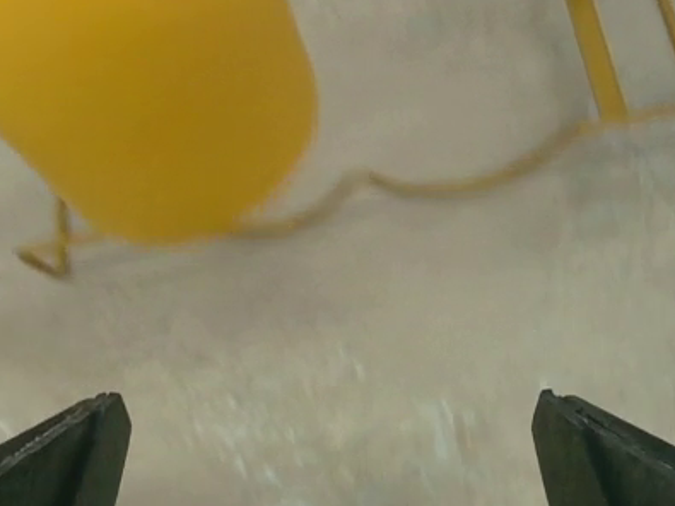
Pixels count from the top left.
What's the front-to-back distance from the spot at [229, 219] to the spot at [487, 363], relative to the camera in mm? Number only.
=> 154
Depth reading at the spot at [525, 31] in mm? Number only.
=> 398
What is the distance between the camera and the spot at [518, 443] in mm? Number only.
=> 336
Estimate how far from the lens the spot at [639, 118] is. In mm, please. Number only.
=> 373
Estimate depth: the spot at [472, 322]. In mm, please. Number only.
=> 356
